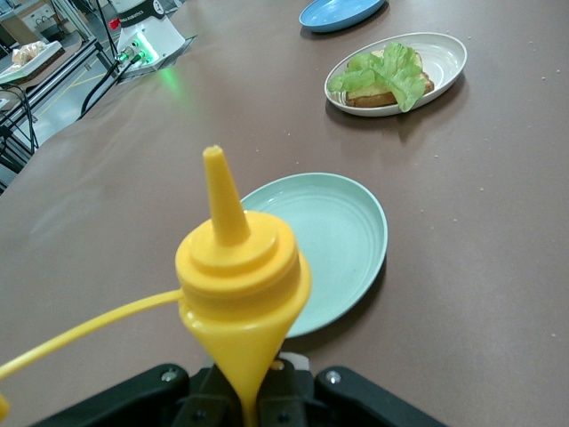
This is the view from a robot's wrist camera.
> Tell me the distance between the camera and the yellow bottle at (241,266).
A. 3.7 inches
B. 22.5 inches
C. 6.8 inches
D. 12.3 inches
A. 3.7 inches
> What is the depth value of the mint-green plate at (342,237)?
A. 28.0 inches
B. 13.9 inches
B. 13.9 inches
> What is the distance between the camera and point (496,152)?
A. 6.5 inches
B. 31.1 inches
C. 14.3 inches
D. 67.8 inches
C. 14.3 inches
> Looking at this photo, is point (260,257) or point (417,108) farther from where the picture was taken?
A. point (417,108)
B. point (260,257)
A. point (417,108)
